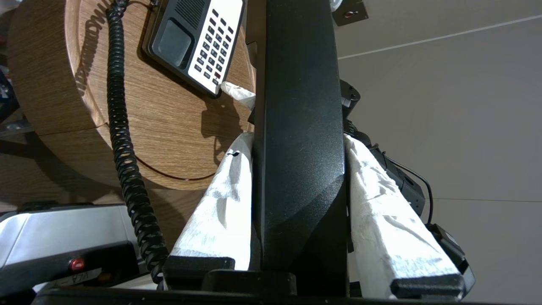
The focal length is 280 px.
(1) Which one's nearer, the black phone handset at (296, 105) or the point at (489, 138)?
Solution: The black phone handset at (296, 105).
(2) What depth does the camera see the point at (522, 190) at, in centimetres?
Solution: 65.8 centimetres.
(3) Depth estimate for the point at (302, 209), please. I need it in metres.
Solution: 0.098 metres.
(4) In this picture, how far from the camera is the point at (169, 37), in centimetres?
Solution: 39.9 centimetres.
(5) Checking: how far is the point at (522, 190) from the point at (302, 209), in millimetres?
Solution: 816 millimetres.
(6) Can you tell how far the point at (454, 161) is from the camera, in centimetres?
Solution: 74.8 centimetres.
